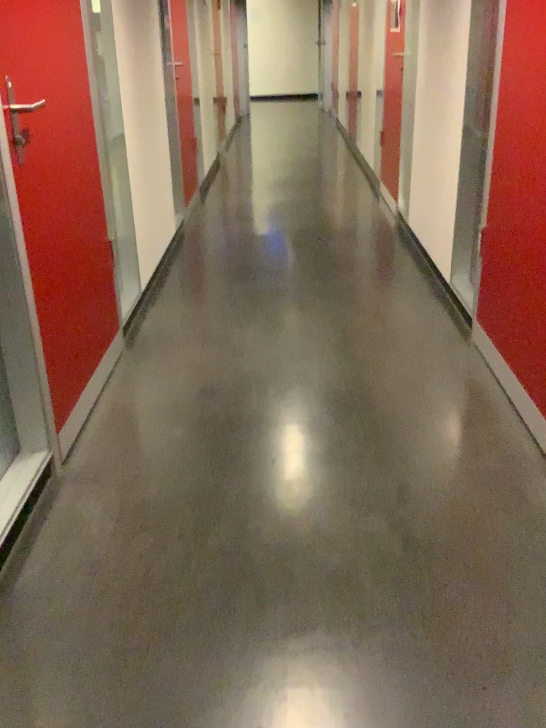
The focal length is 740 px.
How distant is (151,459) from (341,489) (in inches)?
24.1

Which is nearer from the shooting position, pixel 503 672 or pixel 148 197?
pixel 503 672

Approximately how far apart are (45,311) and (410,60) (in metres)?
2.86

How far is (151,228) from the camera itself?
4059 mm

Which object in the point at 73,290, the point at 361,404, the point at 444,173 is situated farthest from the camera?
the point at 444,173

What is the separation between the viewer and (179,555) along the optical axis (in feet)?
6.21

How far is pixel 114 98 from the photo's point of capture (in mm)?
3169

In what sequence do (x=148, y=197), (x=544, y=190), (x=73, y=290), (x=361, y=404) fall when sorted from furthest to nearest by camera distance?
(x=148, y=197)
(x=361, y=404)
(x=73, y=290)
(x=544, y=190)

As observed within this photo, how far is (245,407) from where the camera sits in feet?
8.64

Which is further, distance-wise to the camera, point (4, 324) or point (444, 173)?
point (444, 173)

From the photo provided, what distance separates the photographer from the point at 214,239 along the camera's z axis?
4.77 metres

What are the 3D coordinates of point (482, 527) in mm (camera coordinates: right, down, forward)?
(554, 434, 1970)

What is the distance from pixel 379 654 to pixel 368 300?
2.27 meters

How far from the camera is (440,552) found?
1882mm

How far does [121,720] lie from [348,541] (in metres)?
0.74

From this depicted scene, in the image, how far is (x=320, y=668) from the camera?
1.54 m

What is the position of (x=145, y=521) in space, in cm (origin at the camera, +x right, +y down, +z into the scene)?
(-35, 43, 203)

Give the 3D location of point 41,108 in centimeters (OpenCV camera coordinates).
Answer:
(-69, -76, 217)

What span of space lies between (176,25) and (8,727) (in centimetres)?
421

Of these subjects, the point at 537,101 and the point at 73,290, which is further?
the point at 73,290

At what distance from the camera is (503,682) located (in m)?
1.51

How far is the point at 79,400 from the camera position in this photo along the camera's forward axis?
8.42 ft

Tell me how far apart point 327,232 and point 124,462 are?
296cm
